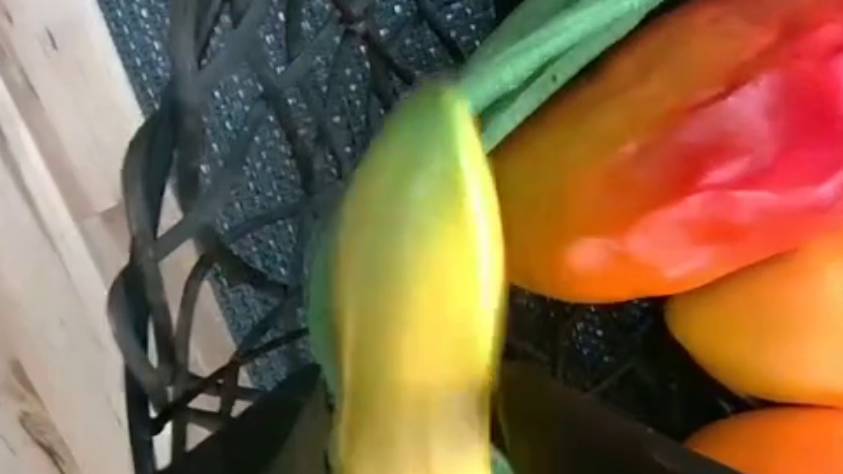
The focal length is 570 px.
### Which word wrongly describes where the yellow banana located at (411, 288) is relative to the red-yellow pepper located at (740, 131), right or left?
Right.

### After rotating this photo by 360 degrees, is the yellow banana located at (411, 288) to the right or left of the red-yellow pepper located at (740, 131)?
Left.

